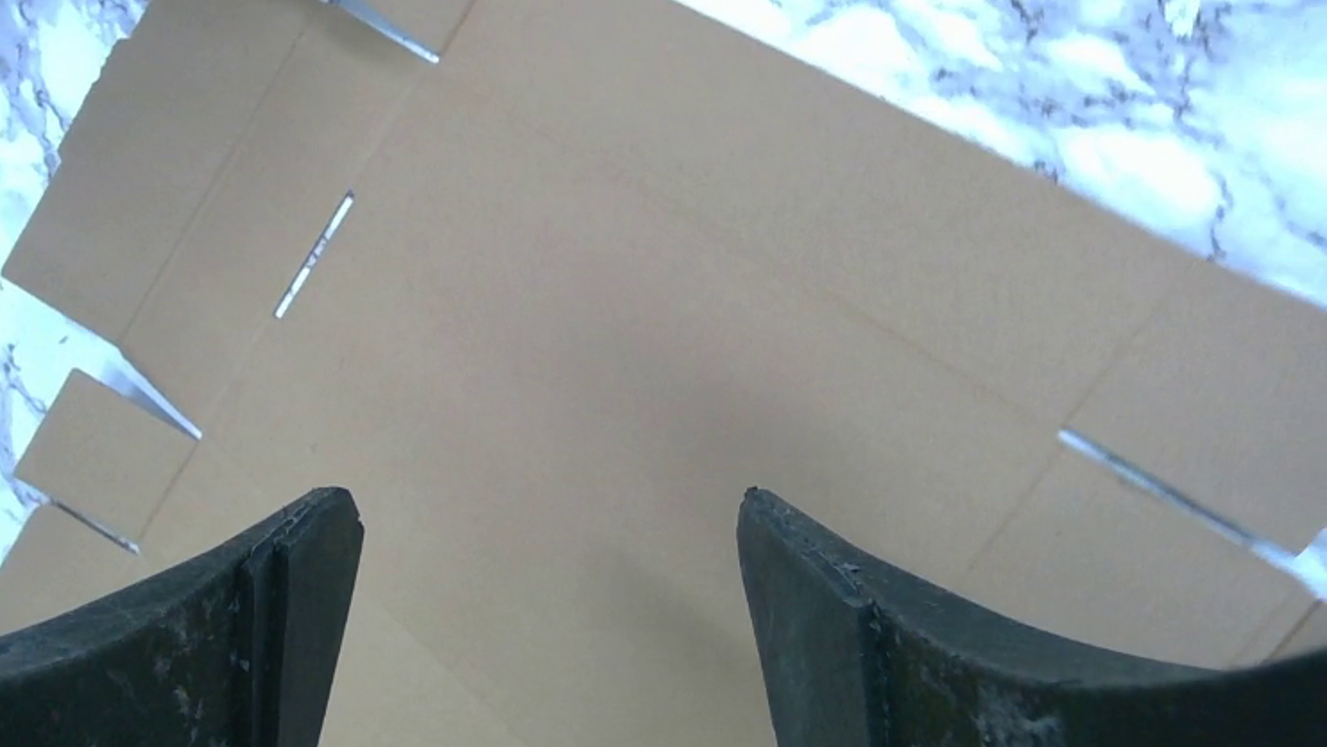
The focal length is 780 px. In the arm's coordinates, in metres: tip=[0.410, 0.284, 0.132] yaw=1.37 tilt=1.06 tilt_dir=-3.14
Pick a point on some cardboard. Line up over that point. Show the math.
Cardboard: pixel (686, 285)
Where the gripper would land: (676, 512)
Offset right in the picture ≈ 0.006 m
Offset up in the picture ≈ 0.075 m
Picture right, in the arm's axes = (cos(yaw), sin(yaw)) = (cos(1.37), sin(1.37)) = (0.199, 0.980)
Picture up, in the arm's axes = (-sin(yaw), cos(yaw)) = (-0.980, 0.199)
Move = offset right · picture right + offset up · picture up = 0.006 · (0.199, 0.980) + 0.075 · (-0.980, 0.199) = (-0.072, 0.021) m
Goal = tip + move = (0.410, 0.284) + (-0.072, 0.021) = (0.338, 0.305) m
Length of the move = √((-0.072)² + 0.021²) = 0.075 m
Lined up already (within 0.02 m)? 0.075 ≥ 0.02, so no
